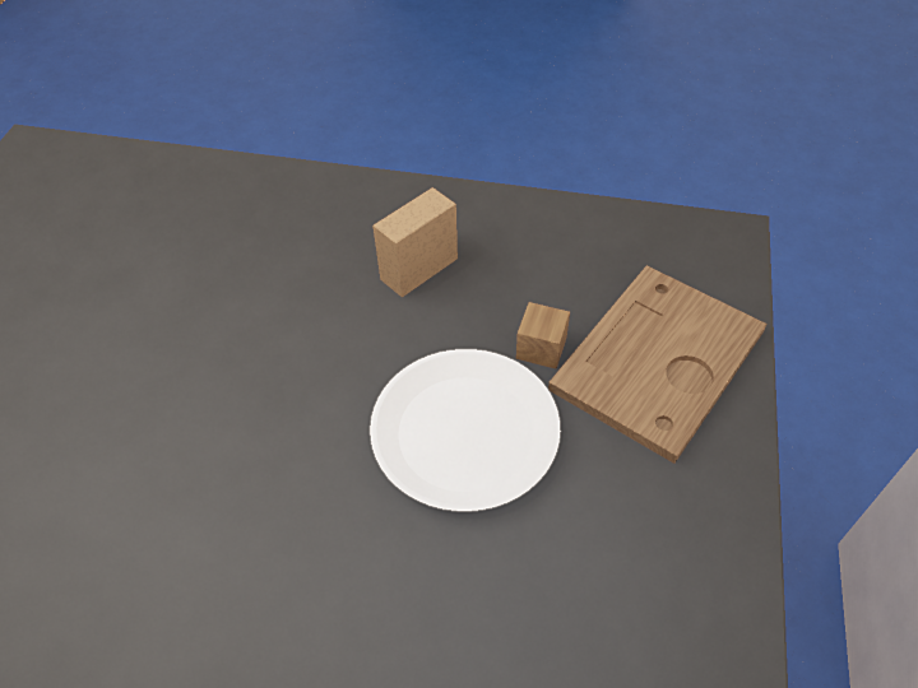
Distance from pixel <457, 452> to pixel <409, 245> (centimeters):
19.7
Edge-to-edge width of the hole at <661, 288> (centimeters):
1.2
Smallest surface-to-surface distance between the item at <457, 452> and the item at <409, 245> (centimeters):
8.6
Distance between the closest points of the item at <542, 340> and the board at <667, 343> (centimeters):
0.6
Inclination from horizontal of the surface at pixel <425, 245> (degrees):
90
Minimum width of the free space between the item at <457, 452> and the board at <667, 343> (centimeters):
0.8
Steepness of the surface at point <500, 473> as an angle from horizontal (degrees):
1
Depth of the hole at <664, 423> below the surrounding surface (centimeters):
0.5
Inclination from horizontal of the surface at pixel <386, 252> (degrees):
90
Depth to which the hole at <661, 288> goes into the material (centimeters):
0.7
